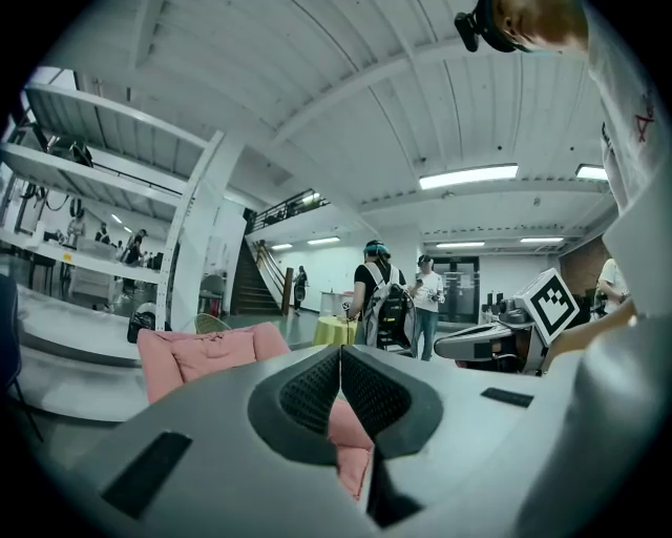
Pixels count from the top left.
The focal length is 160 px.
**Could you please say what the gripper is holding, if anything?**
The gripper does not appear to be holding anything.

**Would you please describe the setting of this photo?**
It is a large indoor space with a high white ceiling, metal shelving and a staircase.

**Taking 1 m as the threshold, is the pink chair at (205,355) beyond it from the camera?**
No

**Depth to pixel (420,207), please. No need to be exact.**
2.9 m

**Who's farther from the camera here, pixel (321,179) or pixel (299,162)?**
Pixel (321,179)

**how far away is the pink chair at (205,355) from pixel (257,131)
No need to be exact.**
2.2 m

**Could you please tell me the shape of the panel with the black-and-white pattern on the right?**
Square

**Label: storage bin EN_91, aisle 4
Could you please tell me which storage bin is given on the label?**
EN_91

